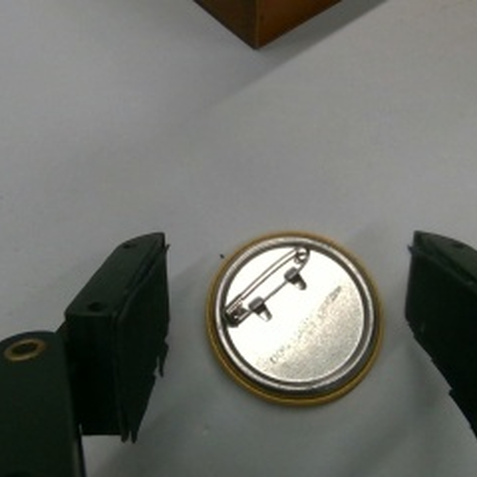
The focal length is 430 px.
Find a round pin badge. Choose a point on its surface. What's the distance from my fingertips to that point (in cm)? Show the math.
Where the fingertips would meet: at (279, 267), depth: about 11.4 cm
Round pin badge: at (295, 318), depth: about 11.0 cm
Forward = object depth - fingertip depth = 11.0 - 11.4 = -0.4 cm
Right of the fingertips: about 0.4 cm
Down from the fingertips: about 1.3 cm
Distance = sqrt(forward^2 + right^2 + down^2) = sqrt((-0.4)^2 + 0.4^2 + 1.3^2) = 1.4 cm
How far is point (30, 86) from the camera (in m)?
0.147
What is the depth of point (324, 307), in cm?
11.1
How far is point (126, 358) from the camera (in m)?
0.067
